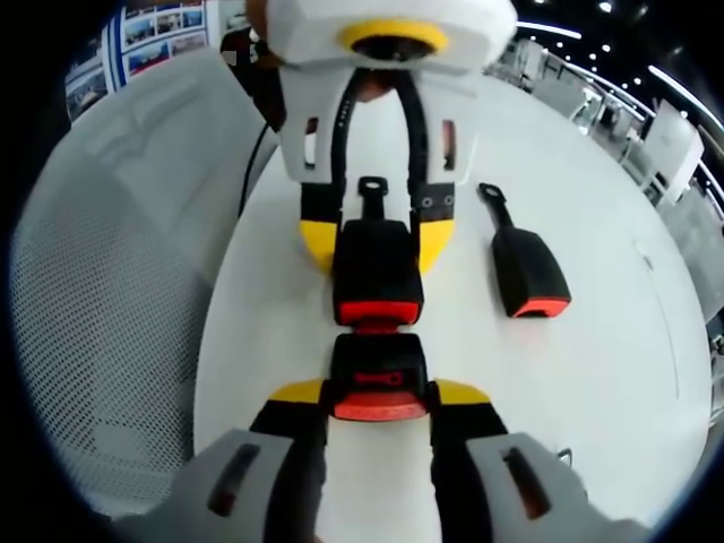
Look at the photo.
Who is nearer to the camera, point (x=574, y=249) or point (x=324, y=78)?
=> point (x=324, y=78)
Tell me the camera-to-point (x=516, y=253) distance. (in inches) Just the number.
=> 6
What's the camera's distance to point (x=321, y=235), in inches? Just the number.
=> 5
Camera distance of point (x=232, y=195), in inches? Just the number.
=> 9
